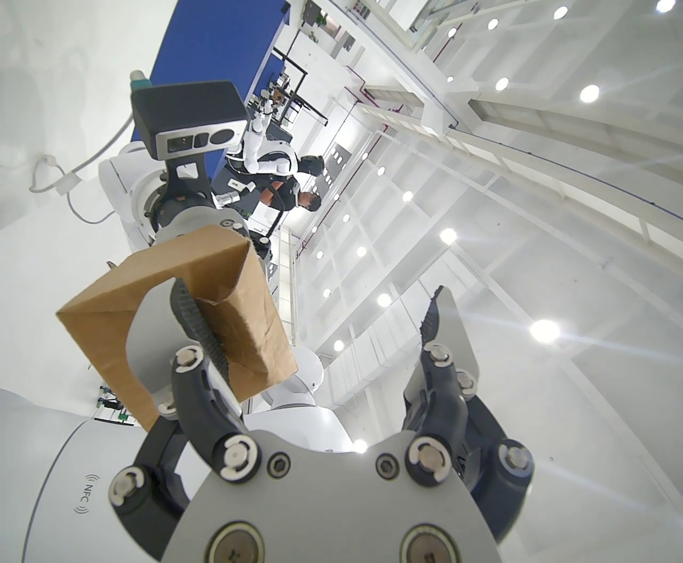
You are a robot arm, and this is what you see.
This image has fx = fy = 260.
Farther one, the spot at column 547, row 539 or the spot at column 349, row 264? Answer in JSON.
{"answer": "spot at column 349, row 264"}
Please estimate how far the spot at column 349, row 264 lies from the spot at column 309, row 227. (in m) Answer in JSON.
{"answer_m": 2.56}
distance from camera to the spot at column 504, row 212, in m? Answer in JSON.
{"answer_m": 4.47}
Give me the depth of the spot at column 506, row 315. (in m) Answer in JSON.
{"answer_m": 3.92}
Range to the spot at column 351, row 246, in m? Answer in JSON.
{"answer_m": 7.49}
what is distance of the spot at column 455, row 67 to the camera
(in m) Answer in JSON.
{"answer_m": 5.54}
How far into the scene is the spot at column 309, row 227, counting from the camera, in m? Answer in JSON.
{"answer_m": 9.02}
